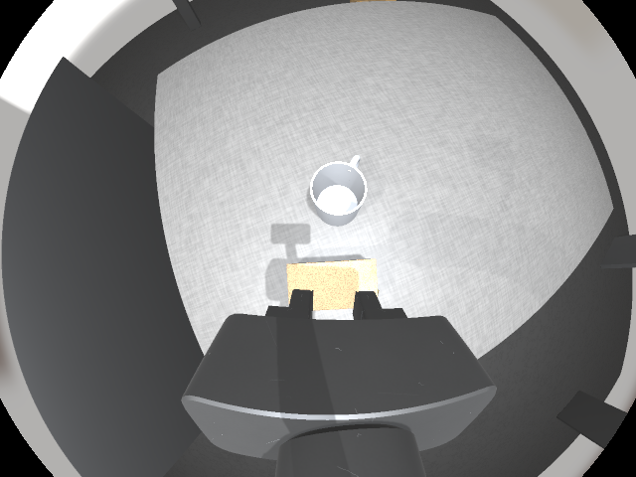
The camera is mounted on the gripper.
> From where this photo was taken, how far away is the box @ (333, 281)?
29.2 cm
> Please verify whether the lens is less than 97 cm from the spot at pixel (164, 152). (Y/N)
Y
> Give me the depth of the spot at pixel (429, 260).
37.6 cm
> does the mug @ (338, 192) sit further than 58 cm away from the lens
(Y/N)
N
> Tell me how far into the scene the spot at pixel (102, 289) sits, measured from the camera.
33.5 cm
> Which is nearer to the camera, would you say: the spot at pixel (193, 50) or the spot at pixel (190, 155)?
the spot at pixel (190, 155)
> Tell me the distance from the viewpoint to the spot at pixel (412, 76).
41.8 cm
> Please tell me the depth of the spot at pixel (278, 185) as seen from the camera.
40.8 cm
